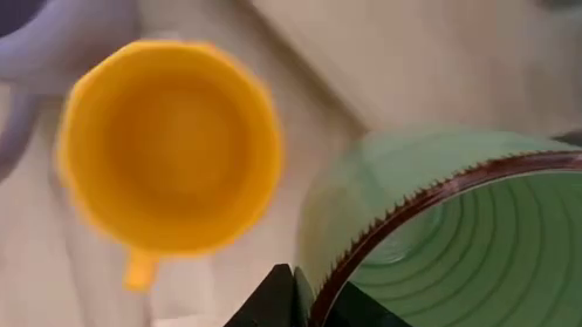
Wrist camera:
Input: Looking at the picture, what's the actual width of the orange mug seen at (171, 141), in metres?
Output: 0.089 m
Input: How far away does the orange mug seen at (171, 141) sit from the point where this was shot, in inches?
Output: 9.3 in
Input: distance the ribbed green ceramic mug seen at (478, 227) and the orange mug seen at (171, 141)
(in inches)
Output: 6.9 in
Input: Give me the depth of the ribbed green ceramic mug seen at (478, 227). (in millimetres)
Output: 136 mm
